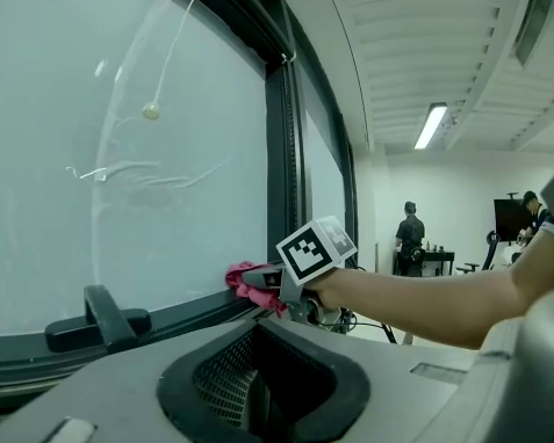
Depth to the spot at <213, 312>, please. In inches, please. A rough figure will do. 9 in
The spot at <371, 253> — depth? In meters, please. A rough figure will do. 2.55 m
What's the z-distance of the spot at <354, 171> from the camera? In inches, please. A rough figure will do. 107 in
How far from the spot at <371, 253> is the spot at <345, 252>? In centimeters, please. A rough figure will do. 273 cm
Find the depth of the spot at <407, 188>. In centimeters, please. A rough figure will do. 278 cm
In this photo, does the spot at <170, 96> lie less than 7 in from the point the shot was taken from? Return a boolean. false
